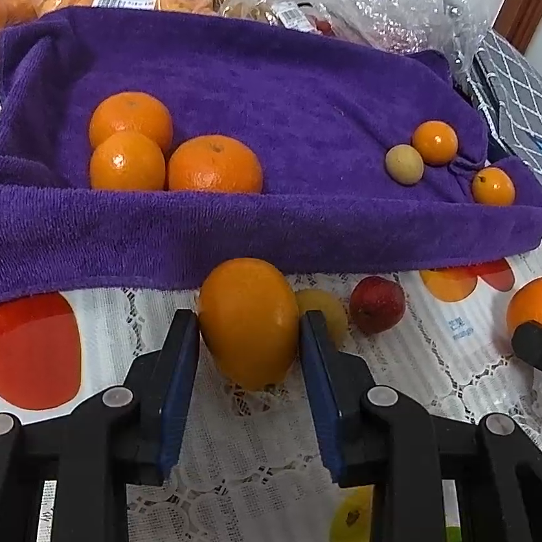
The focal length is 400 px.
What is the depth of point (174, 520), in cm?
9.4
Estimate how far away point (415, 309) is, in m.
0.177
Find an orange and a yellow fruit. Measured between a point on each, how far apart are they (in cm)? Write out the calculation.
Orange: at (245, 301), depth ≈ 11.2 cm
Yellow fruit: at (310, 298), depth ≈ 14.0 cm
Gap in the image plane ≈ 2.4 cm
Depth gap = 14.0 - 11.2 = 2.8 cm
Total distance = √(gap in the image plane² + depth gap²) = √(2.4² + 2.8²) = 3.7 cm
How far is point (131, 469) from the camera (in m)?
0.065
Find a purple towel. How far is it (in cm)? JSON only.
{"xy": [19, 225], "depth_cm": 11.7}
